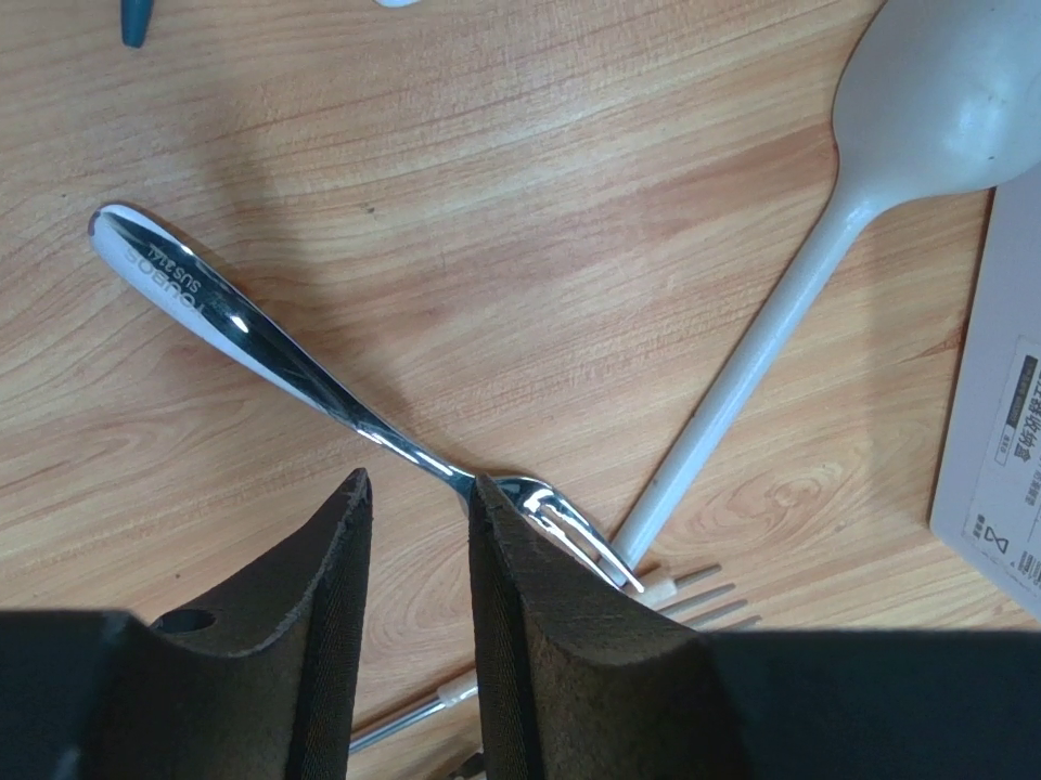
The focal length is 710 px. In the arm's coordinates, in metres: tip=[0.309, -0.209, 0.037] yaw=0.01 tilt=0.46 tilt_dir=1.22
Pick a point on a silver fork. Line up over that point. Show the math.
Silver fork: pixel (256, 345)
Going straight down, the gripper lands at: (401, 428)
Offset right in the picture ≈ -0.033 m
Offset up in the picture ≈ 0.025 m
Picture right, in the arm's axes = (cos(yaw), sin(yaw)) = (cos(0.01), sin(0.01)) = (1.000, 0.010)
Picture up, in the arm's axes = (-sin(yaw), cos(yaw)) = (-0.010, 1.000)
Move = offset right · picture right + offset up · picture up = -0.033 · (1.000, 0.010) + 0.025 · (-0.010, 1.000) = (-0.033, 0.025) m
Target = tip + move = (0.309, -0.209) + (-0.033, 0.025) = (0.276, -0.184) m
Length of the move = √((-0.033)² + 0.025²) = 0.041 m
Lined up to begin with (within 0.02 m)? 0.041 ≥ 0.02, so no
